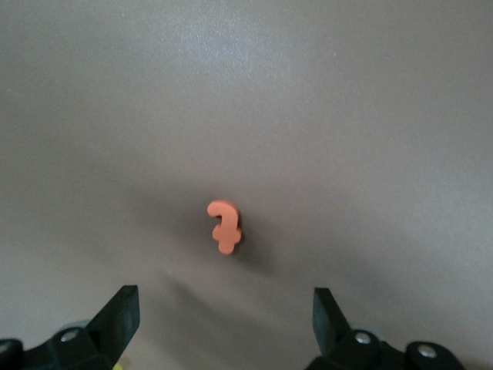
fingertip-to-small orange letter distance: 0.034 m
